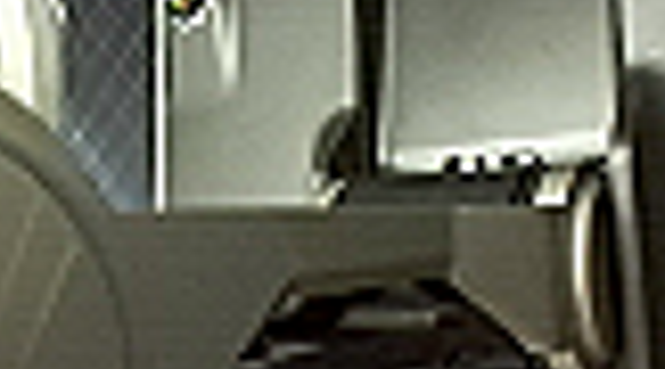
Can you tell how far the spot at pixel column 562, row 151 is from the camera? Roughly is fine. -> That's 0.49 metres.
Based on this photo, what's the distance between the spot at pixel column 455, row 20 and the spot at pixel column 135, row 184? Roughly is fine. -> Close to 0.70 metres.
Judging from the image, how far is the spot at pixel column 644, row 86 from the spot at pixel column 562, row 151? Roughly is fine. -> They're about 0.07 metres apart.
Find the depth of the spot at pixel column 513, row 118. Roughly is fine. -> The spot at pixel column 513, row 118 sits about 0.52 metres away.
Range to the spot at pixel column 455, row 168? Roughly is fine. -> Estimated at 0.54 metres.
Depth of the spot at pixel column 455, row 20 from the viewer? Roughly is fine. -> Around 0.56 metres.
